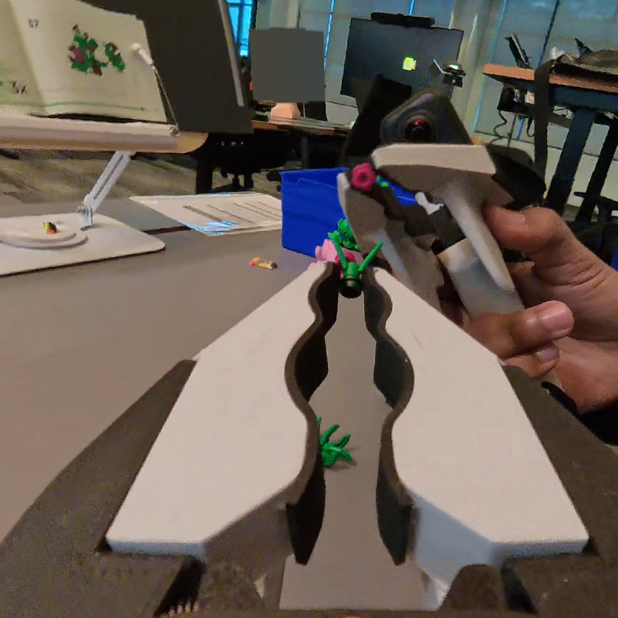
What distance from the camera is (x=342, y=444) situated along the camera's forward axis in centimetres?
30.6

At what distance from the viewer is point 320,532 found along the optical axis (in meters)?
0.254

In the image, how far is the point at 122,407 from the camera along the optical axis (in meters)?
0.332

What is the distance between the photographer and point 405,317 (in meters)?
0.107

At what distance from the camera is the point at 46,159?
4300 mm

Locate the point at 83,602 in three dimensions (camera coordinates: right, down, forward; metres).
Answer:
(-0.026, 0.035, 0.060)

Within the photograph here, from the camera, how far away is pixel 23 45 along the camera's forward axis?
459mm

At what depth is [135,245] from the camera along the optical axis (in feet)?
1.995

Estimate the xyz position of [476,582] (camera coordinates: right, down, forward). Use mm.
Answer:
(21, 33, 57)

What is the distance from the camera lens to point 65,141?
18.86 inches

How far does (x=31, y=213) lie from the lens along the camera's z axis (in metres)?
0.678
